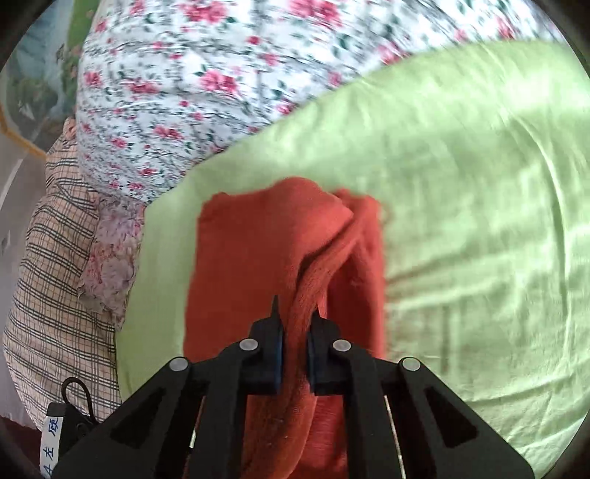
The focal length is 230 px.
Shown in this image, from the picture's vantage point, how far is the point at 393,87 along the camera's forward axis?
0.148 m

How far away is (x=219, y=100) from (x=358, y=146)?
0.641 feet

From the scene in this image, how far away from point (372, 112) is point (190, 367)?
0.215 m

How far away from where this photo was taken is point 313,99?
0.210 meters

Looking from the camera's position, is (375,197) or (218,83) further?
(218,83)

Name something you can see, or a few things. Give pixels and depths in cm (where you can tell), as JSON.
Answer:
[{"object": "checked cloth", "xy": [55, 258]}, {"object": "flowered quilt", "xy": [207, 81], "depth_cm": 21.5}]

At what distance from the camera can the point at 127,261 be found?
618 mm

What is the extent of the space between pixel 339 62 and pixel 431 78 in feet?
0.313

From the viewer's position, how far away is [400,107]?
0.492ft

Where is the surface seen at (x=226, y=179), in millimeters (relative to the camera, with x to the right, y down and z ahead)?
(-95, -92, 310)

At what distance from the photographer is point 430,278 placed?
121mm

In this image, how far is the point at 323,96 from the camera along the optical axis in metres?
0.198

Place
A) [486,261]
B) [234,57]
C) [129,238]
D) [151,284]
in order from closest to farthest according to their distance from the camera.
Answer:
[486,261]
[234,57]
[151,284]
[129,238]

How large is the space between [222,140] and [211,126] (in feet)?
0.095

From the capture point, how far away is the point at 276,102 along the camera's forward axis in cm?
23.6

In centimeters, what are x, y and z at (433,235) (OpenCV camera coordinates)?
(8.9, -0.5, 12.4)

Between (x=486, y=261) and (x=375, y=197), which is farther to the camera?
(x=375, y=197)

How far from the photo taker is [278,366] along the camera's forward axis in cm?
6.9
